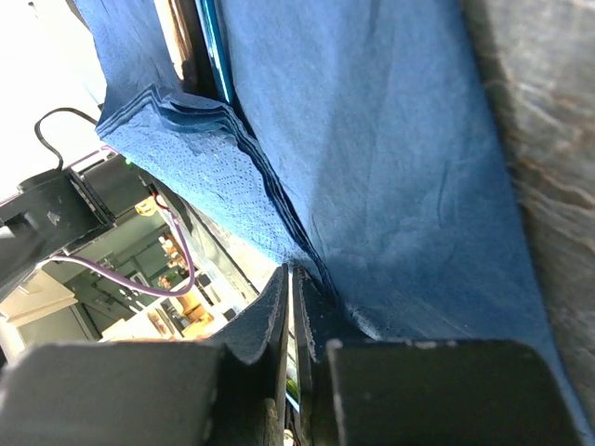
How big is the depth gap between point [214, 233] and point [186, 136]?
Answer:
Around 0.212 m.
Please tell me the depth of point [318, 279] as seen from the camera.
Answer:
Around 0.128 m.
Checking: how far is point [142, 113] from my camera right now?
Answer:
Around 0.116 m.
